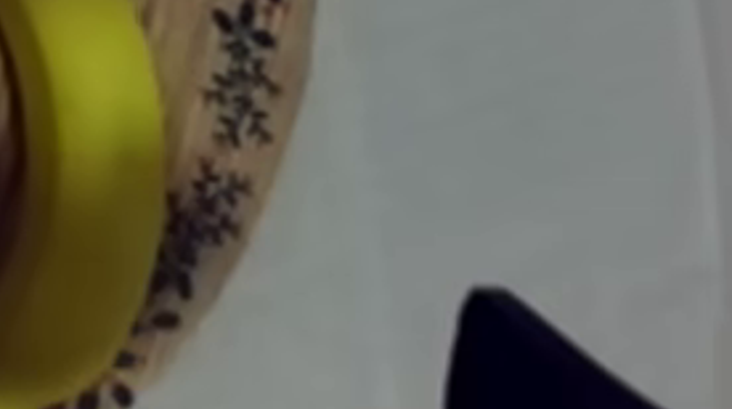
Query: Depth reading at the spot at pixel column 725, row 232 (mm)? Roughly is fine. Answer in a sentence.
Result: The camera is 428 millimeters from the spot at pixel column 725, row 232.
Query: Depth reading at the spot at pixel column 407, row 373 (mm)? Roughly is fine. Answer in a sentence.
Result: The camera is 325 millimeters from the spot at pixel column 407, row 373.
Query: Depth reading at the spot at pixel column 64, row 208 (mm)? Roughly is fine. Answer in a sentence.
Result: The camera is 212 millimeters from the spot at pixel column 64, row 208.
Query: Depth reading at the spot at pixel column 30, row 243 (mm)? Roughly is fine. Answer in a sentence.
Result: The camera is 219 millimeters from the spot at pixel column 30, row 243.
Query: Depth reading at the spot at pixel column 667, row 126 (mm)? Roughly is fine. Answer in a sentence.
Result: The camera is 399 millimeters from the spot at pixel column 667, row 126.
